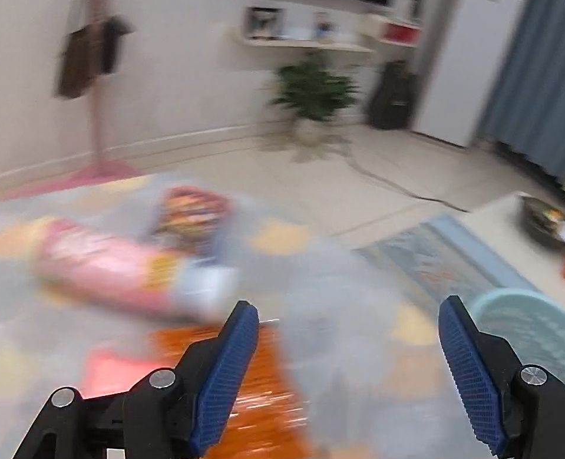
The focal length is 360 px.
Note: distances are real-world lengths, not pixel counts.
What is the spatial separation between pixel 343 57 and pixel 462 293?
5.869ft

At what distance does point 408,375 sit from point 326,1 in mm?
2058

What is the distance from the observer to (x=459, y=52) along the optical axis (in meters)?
2.08

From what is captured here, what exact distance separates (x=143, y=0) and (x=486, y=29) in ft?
7.02

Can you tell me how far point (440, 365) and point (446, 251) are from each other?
72.5cm

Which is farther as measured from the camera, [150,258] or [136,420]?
[150,258]

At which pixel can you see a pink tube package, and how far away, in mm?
(115,268), 230 mm

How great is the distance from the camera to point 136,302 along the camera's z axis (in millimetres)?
233

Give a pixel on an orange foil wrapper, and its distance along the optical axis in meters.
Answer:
[262, 415], 0.203 meters

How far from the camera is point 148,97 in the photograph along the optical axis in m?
1.61

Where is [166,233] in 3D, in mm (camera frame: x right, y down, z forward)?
(-99, 4, 298)

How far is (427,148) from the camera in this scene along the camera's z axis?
7.889ft

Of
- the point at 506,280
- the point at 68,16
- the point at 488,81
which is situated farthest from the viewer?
the point at 488,81

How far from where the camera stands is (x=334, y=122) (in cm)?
236.9

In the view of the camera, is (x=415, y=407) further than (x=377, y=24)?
No

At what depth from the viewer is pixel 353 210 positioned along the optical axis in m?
1.68

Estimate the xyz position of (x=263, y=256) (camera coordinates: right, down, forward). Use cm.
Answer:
(-1.7, 2.3, 32.0)

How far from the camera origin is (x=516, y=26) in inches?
77.21

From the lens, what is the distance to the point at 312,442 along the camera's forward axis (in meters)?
0.20

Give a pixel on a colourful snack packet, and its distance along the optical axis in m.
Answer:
[191,209], 0.322 m
